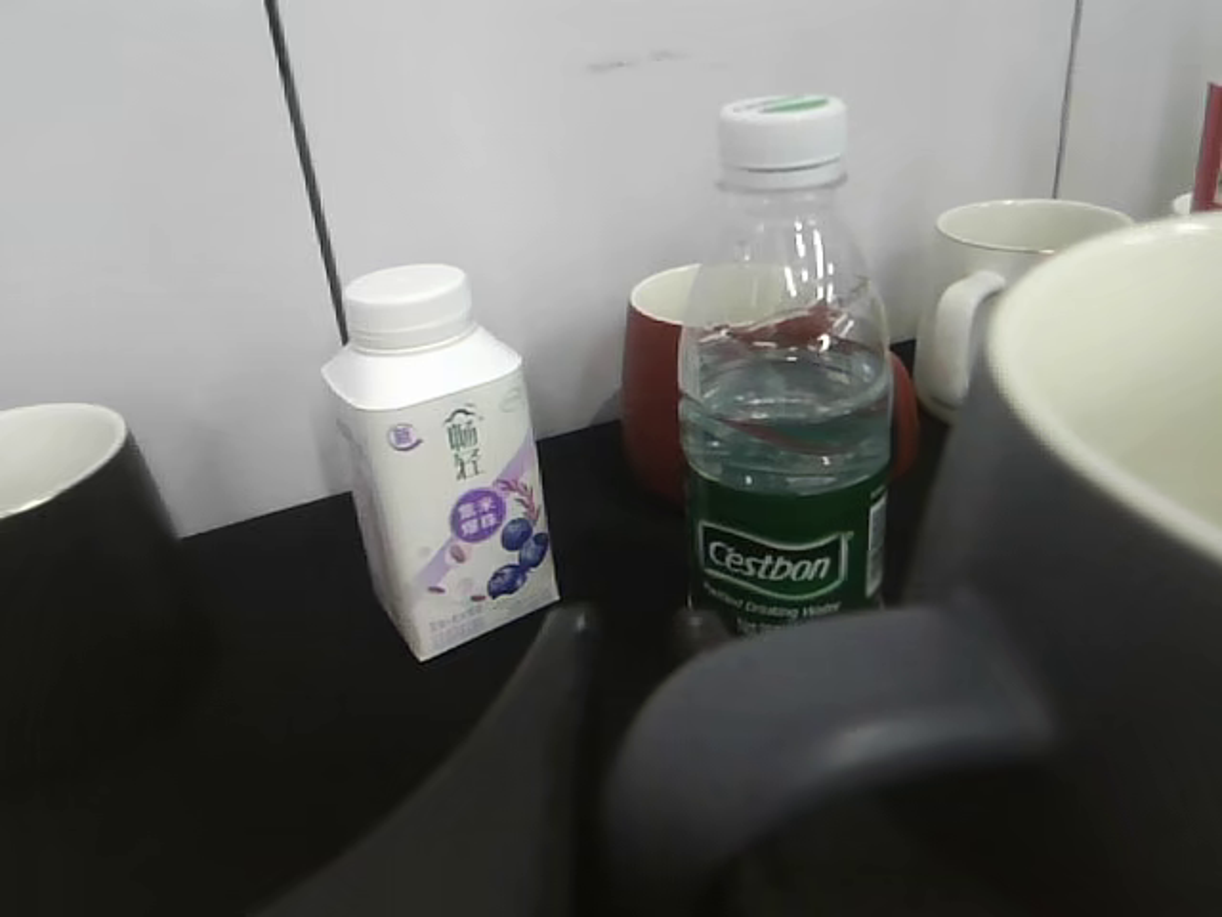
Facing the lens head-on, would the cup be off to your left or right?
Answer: Right.
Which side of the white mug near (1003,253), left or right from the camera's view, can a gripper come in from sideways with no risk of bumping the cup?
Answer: Right.
